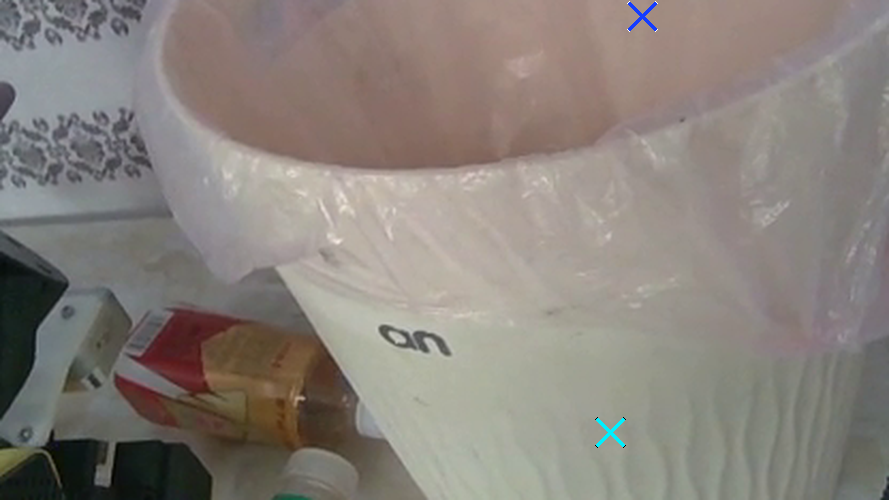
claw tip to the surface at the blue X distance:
33.8 centimeters
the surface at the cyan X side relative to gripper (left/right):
right
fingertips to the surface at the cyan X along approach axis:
13.0 centimeters
